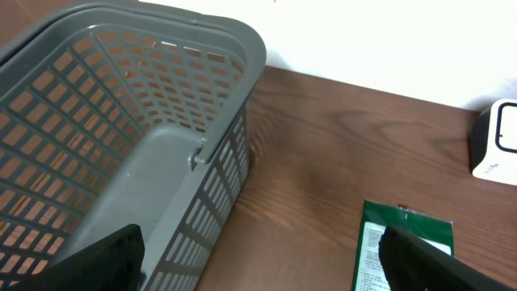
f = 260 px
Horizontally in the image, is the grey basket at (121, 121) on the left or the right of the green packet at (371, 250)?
Left.
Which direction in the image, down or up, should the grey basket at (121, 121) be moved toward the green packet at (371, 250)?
Down.
